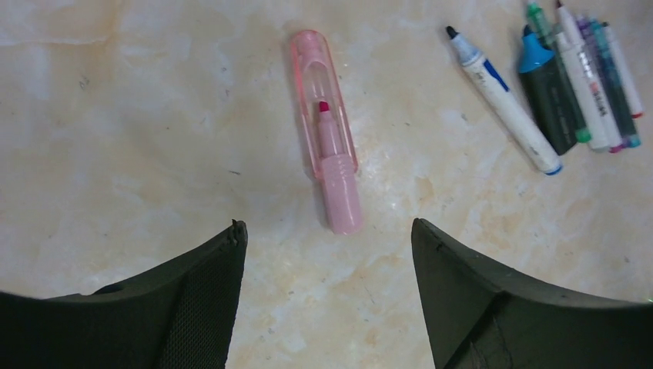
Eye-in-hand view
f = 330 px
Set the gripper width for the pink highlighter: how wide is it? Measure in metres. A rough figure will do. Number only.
0.03
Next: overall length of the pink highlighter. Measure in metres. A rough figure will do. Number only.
0.12
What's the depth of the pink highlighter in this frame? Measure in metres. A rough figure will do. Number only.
0.20
